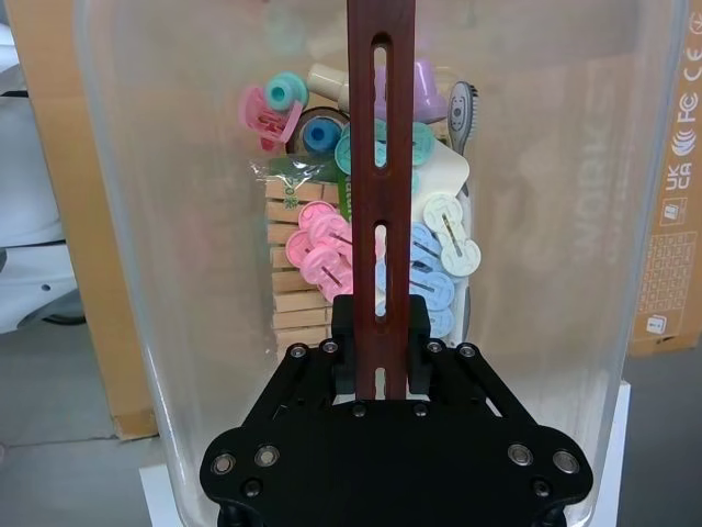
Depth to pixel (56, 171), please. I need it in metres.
Its depth is about 0.345 m.
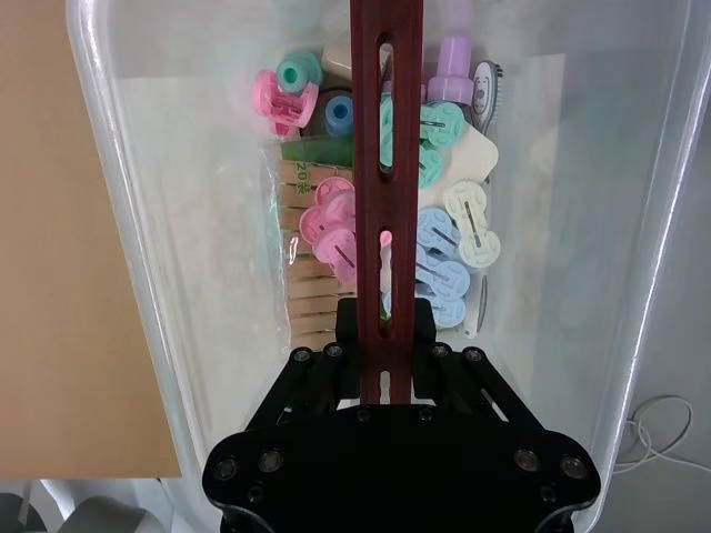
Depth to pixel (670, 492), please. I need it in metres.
Its depth is about 1.136 m.
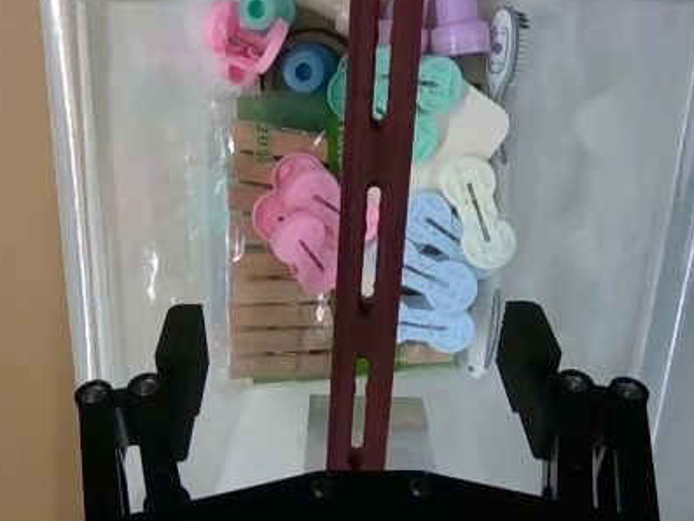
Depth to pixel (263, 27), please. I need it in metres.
Its depth is about 0.312 m.
